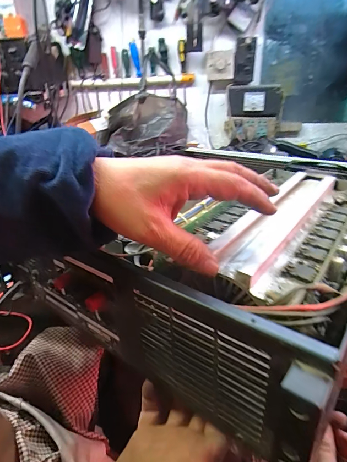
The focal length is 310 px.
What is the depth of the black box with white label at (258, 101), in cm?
107.1
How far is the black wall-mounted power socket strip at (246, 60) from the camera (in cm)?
101.9
